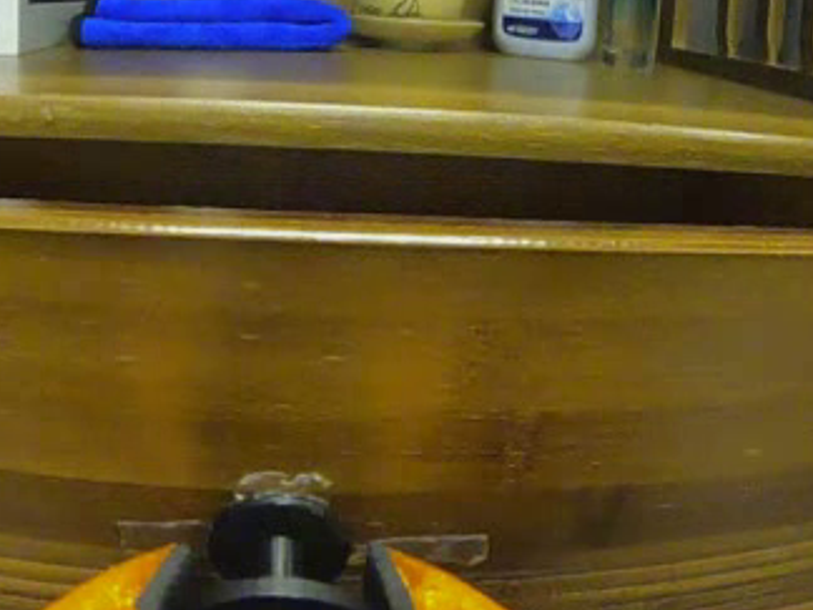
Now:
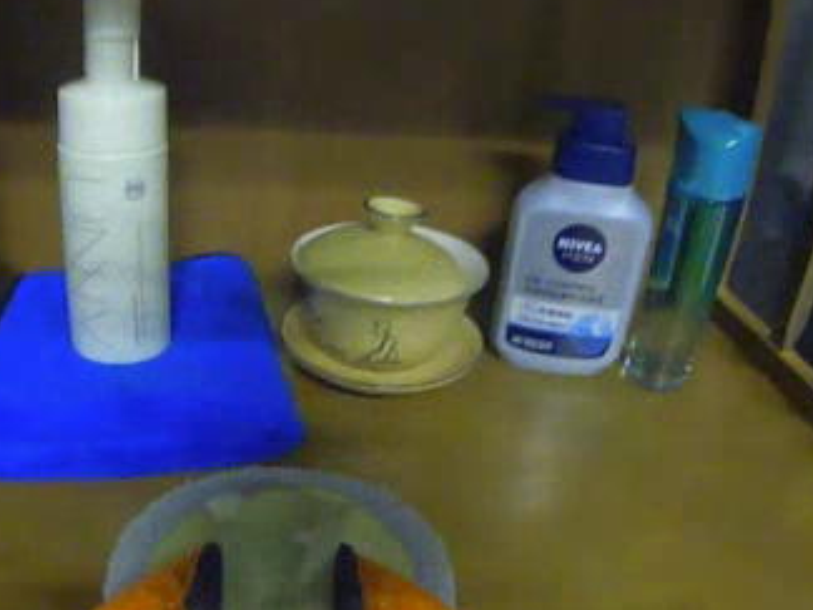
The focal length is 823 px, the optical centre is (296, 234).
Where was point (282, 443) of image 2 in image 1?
[335, 37]
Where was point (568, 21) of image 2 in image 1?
out of view
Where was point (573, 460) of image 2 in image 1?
[556, 68]
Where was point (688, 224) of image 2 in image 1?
out of view
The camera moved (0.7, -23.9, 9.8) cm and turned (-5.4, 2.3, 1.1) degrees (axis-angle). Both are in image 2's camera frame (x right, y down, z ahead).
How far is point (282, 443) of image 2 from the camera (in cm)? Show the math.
Match in image 1: (335, 37)
Lens distortion: too large to triangulate
Depth ≈ 29.0 cm
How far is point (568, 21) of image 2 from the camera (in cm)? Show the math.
Match in image 1: out of view, so can't triangulate
Depth ≈ 38.0 cm
